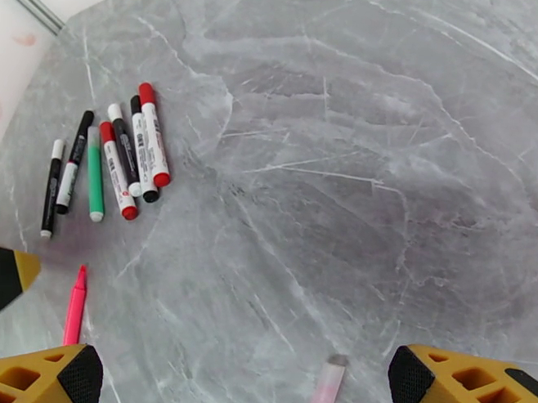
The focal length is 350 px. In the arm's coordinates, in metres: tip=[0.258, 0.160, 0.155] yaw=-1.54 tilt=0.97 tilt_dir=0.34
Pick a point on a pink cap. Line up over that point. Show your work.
Pink cap: at (324, 385)
Where the gripper would land: (335, 352)
Gap right in the image ≈ -0.006 m
Gap up in the image ≈ -0.023 m
Image right, in the arm's axes = (cos(yaw), sin(yaw)) = (cos(-1.54), sin(-1.54)) = (0.031, -1.000)
Image up, in the arm's axes = (-sin(yaw), cos(yaw)) = (1.000, 0.031)
Move = gap right * image right + gap up * image up = -0.006 * (0.031, -1.000) + (-0.023) * (1.000, 0.031) = (-0.023, 0.005) m
New position = tip + move = (0.258, 0.160) + (-0.023, 0.005) = (0.235, 0.165) m
Length of the move = sqrt((-0.023)^2 + 0.005^2) = 0.024 m
Lined up before moving (within 0.02 m)? 0.024 >= 0.02, so no
